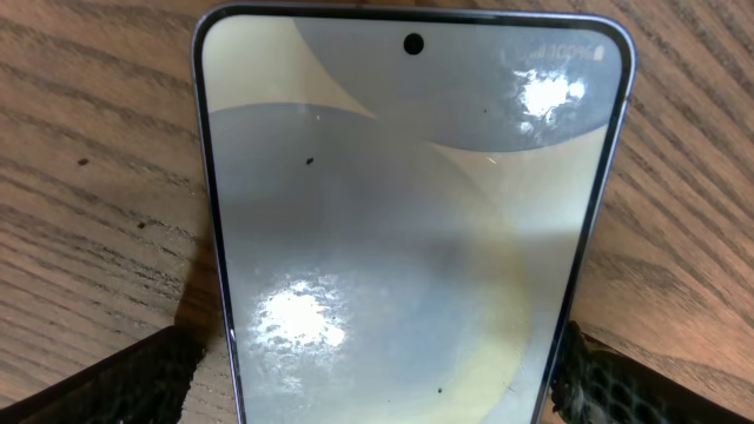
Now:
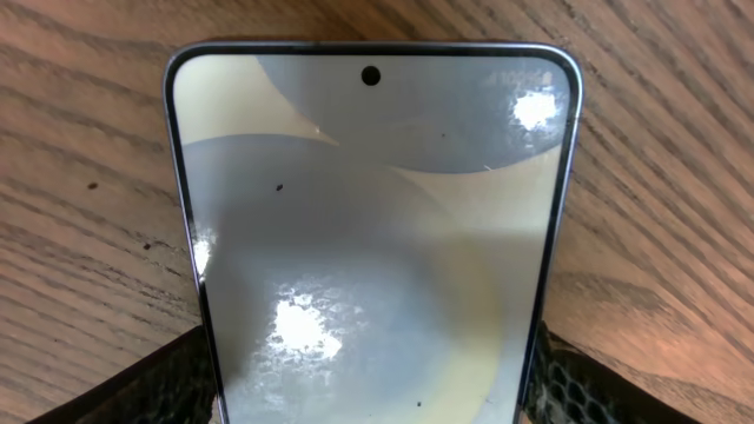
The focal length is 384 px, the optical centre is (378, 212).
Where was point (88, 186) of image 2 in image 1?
[79, 162]
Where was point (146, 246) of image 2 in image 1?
[140, 225]
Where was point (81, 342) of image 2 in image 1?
[78, 324]
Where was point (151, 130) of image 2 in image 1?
[141, 101]
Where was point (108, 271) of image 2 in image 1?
[103, 251]
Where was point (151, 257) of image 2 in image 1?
[146, 236]
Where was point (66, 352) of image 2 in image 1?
[63, 335]
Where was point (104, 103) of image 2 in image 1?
[91, 72]
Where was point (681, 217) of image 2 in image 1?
[698, 190]
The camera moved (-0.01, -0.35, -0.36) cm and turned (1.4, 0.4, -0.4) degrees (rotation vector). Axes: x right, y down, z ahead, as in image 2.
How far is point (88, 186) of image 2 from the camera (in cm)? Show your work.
Same point in image 1: (79, 162)
Lens distortion: small
Without the rotation = (79, 162) rotated by (-1.4, -0.4, 0.4) degrees = (76, 169)
Shift in y = 169 - 186 = -17 px
Pixels from centre = 169 - 212 = -43 px
Depth = (focal length · move down - pixels from centre · move ahead) / shift = (384 · (-0.35) - (-43) · (-0.36)) / (-17) = (-134.4 - 15.48) / (-17) = -149.88 / (-17) = 8.8 cm
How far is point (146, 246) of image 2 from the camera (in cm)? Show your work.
Same point in image 1: (140, 225)
Lens distortion: small
Without the rotation = (140, 225) rotated by (-1.4, -0.4, 0.4) degrees = (136, 233)
Shift in y = 233 - 246 = -13 px
Pixels from centre = 233 - 212 = 21 px
Depth = (focal length · move down - pixels from centre · move ahead) / shift = (384 · (-0.35) - 21 · (-0.36)) / (-13) = (-134.4 - (-7.56)) / (-13) = -126.84 / (-13) = 9.8 cm
